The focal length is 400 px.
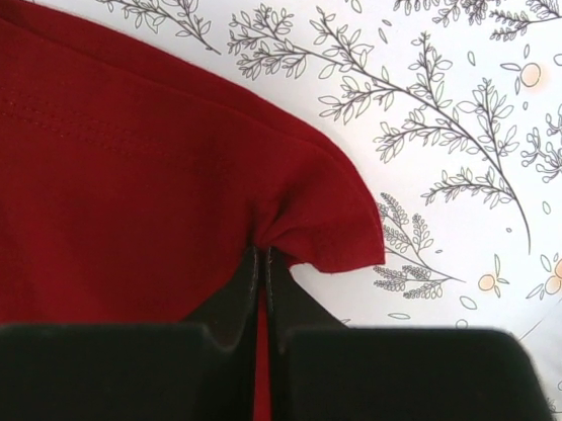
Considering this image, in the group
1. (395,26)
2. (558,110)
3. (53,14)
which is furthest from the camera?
(558,110)

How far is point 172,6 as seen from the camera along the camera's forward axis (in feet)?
0.408

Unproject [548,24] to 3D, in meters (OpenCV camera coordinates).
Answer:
(0.103, -0.072, 0.154)

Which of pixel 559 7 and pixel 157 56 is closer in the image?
pixel 157 56

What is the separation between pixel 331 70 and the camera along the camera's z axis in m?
0.141

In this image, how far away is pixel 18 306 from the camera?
141mm

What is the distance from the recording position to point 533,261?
0.609ft

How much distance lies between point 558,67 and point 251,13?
12.5 cm

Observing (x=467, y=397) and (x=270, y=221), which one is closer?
(x=467, y=397)

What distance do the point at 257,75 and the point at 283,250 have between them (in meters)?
0.065

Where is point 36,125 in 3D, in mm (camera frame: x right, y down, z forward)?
(-80, -28, 126)

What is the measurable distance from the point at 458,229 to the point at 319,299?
66 mm

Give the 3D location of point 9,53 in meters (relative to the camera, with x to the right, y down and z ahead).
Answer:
(-0.084, -0.049, 0.118)

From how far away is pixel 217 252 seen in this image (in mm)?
150

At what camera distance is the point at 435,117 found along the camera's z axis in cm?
15.5

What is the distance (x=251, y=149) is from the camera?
0.463 feet

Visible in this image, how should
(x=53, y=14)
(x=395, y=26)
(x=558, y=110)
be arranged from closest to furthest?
1. (x=53, y=14)
2. (x=395, y=26)
3. (x=558, y=110)

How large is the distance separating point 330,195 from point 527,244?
0.101 metres

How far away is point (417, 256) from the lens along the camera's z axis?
0.562 feet

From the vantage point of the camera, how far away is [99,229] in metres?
0.139

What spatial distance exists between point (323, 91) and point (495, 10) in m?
0.072

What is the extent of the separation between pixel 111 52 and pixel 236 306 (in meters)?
0.091

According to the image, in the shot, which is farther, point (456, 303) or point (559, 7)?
point (456, 303)
